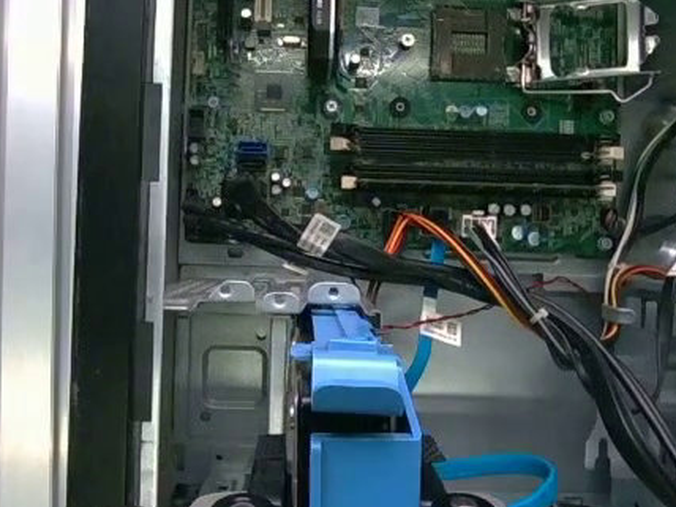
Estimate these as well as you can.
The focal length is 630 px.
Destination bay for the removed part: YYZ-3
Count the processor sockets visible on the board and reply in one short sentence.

There is one processor socket.

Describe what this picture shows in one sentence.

The inside of an open computer case is seen from above, with a green circuit board at the top, bundled cables across the middle and a bright blue plastic part at the bottom.

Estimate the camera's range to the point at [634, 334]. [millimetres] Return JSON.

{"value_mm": 332}

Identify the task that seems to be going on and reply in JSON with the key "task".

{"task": "working on the inside of a desktop computer, possibly fitting or removing a part in a blue plastic holder"}

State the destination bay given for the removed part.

Bay YYZ-3

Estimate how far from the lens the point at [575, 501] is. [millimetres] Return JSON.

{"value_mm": 382}

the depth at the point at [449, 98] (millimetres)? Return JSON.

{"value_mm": 355}

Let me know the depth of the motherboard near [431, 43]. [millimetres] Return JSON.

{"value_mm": 351}

